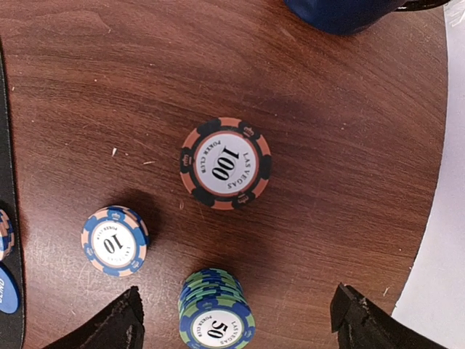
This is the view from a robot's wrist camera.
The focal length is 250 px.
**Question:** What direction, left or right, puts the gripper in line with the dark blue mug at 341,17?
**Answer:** Right

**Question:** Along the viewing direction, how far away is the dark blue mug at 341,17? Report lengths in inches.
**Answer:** Around 5 inches

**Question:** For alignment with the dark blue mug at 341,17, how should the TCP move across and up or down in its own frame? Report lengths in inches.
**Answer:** Right by 3 inches, then up by 5 inches

